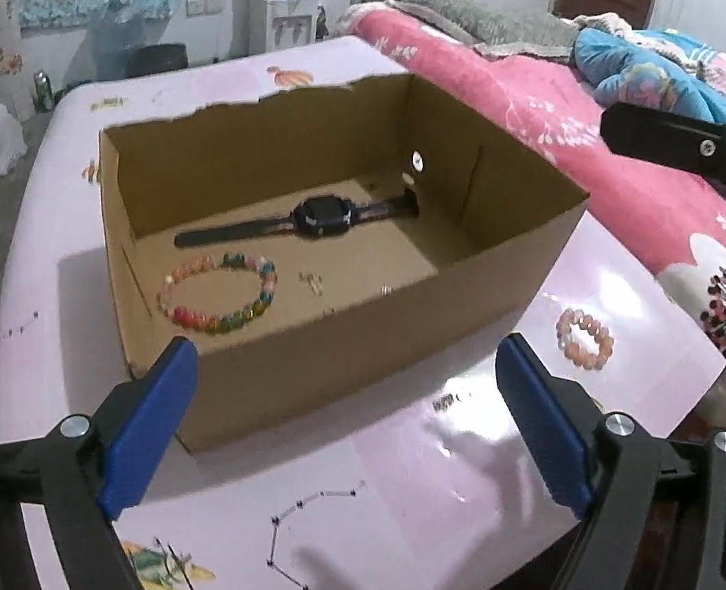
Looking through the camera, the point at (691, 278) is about 33.8 cm away.
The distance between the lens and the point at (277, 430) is 25.3 cm.
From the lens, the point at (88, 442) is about 6.7 cm away.
